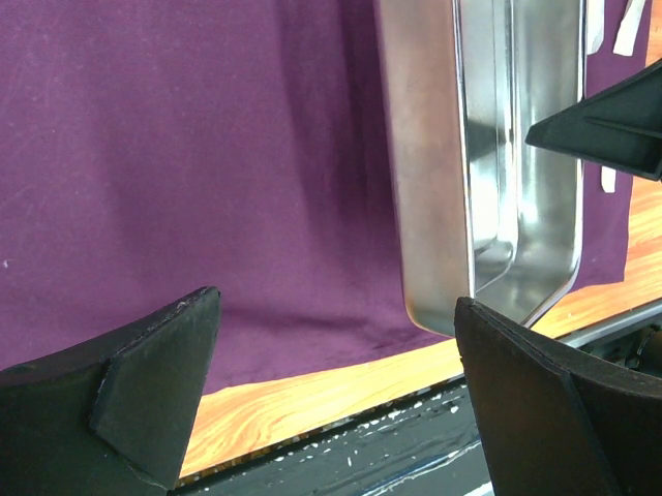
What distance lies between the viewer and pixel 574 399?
0.240ft

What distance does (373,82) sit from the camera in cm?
25.9

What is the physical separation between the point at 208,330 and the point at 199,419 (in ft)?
0.493

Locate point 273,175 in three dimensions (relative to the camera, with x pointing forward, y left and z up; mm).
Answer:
(243, 38, 46)

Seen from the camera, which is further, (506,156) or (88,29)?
(506,156)

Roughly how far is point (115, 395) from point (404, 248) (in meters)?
0.145

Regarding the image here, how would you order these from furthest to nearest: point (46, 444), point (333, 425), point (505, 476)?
point (333, 425), point (505, 476), point (46, 444)

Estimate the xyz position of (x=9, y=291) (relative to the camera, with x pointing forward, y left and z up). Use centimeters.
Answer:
(19.7, 16.2, -2.0)

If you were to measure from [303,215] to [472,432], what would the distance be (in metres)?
0.266

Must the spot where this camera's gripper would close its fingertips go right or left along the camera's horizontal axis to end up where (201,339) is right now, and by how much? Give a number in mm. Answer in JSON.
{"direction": "left", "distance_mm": 43}

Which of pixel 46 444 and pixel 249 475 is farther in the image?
pixel 249 475

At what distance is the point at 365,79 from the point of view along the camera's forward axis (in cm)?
25.6

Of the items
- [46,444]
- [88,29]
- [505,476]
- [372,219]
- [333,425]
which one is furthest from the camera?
[333,425]

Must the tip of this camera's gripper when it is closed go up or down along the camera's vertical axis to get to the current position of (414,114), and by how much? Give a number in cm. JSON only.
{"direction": "up", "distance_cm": 7.9}

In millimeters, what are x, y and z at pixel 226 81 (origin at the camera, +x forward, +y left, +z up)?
(222, 62, 95)

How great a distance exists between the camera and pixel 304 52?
23.7cm

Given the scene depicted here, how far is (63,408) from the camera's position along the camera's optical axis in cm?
6.6

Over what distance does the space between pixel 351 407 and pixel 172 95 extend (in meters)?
0.243

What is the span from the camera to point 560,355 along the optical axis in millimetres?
89

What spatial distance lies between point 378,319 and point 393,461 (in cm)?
13.7

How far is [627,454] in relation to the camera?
0.199ft

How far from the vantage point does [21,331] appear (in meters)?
0.200

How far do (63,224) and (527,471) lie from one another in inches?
8.78

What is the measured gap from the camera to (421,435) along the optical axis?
0.344m

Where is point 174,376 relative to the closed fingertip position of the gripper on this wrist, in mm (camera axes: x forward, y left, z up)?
(-39, 44, -16)

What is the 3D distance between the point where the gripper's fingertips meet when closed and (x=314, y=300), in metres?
0.122

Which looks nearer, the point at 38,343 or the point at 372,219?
the point at 38,343
